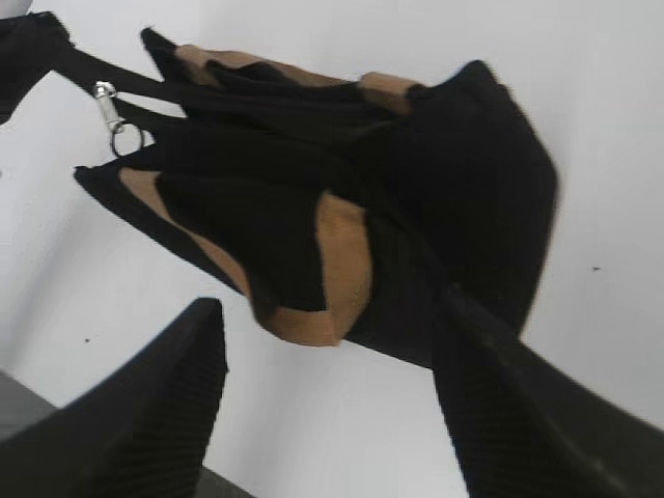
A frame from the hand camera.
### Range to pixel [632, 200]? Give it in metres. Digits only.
0.338

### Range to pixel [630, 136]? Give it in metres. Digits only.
0.348

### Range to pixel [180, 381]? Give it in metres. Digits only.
0.090

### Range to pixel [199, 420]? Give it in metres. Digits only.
0.101

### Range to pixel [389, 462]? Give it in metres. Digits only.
0.363

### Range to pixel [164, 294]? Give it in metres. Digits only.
0.484

